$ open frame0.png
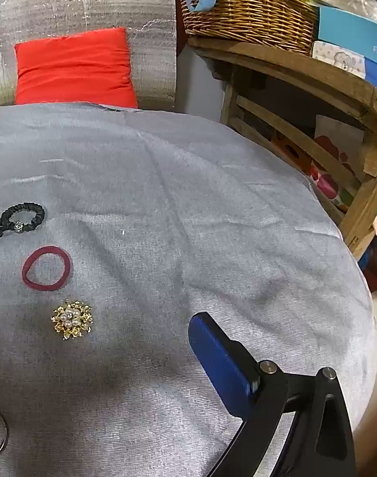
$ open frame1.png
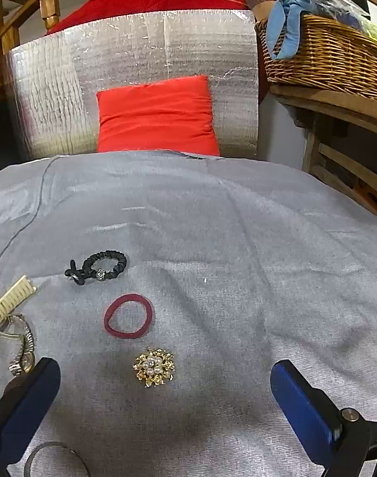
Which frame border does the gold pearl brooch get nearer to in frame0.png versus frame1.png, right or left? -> Left
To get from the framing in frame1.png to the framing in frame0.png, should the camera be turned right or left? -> Right
